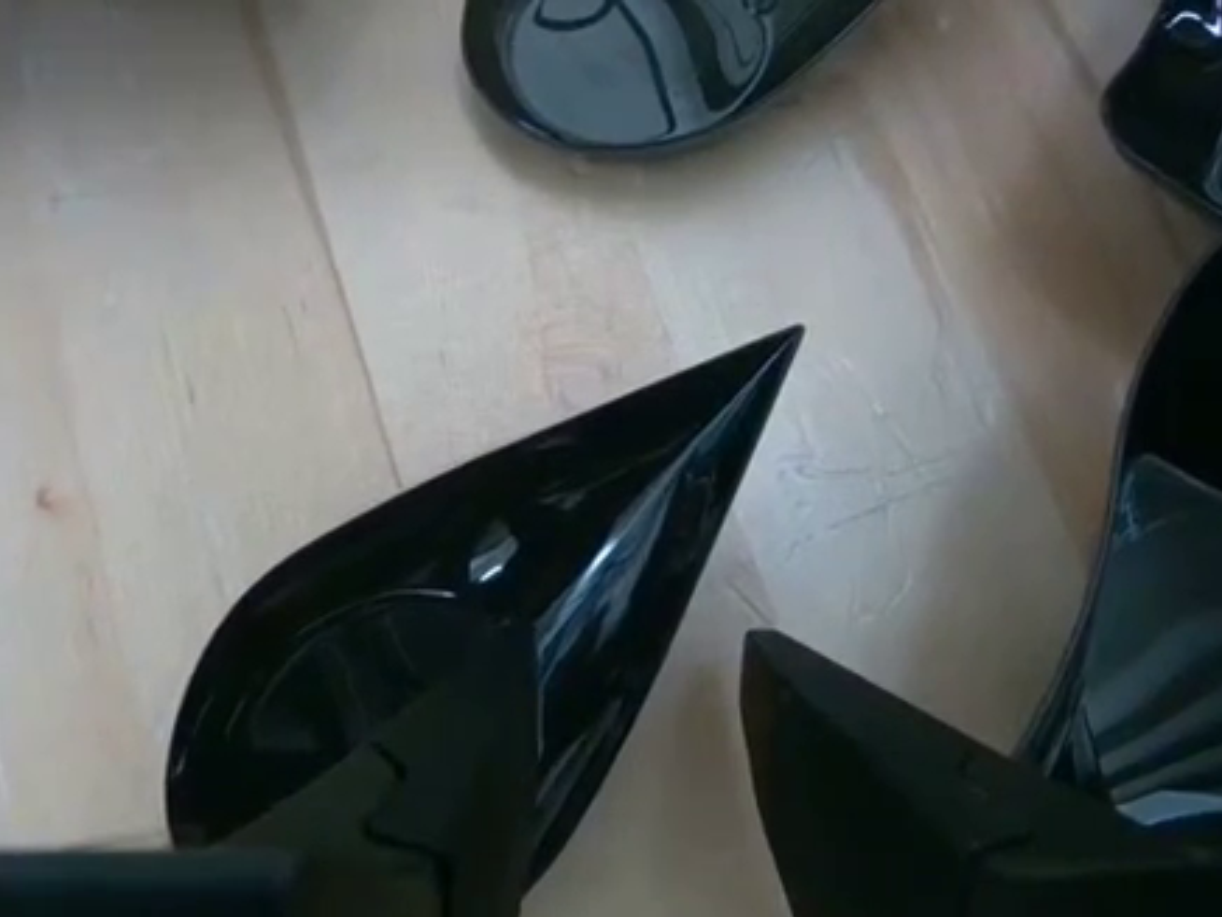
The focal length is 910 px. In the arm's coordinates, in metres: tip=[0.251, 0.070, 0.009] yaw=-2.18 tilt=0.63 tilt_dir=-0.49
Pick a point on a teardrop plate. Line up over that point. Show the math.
Teardrop plate: at (598, 511)
Spot straight below the gripper: (644, 666)
Offset right in the image ≈ -0.005 m
Offset up in the image ≈ 0.018 m
Image right, in the arm's axes = (cos(yaw), sin(yaw)) = (cos(-2.18), sin(-2.18)) = (-0.572, -0.820)
Image up, in the arm's axes = (-sin(yaw), cos(yaw)) = (0.820, -0.572)
Move = offset right * image right + offset up * image up = -0.005 * (-0.572, -0.820) + 0.018 * (0.820, -0.572) = (0.018, -0.006) m
Goal = tip + move = (0.251, 0.070) + (0.018, -0.006) = (0.269, 0.064) m
Distance to move = sqrt(0.018^2 + (-0.006)^2) = 0.019 m
Already lined up (within 0.02 m)? 0.019 < 0.02, so yes
